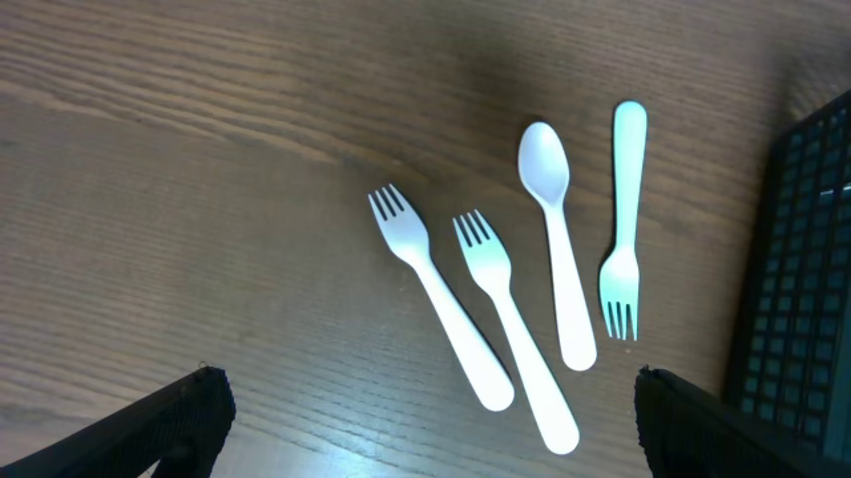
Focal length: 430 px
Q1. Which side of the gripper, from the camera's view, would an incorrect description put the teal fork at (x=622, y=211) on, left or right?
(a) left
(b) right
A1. (a)

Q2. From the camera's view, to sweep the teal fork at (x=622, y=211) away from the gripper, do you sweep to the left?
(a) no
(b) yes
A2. (a)

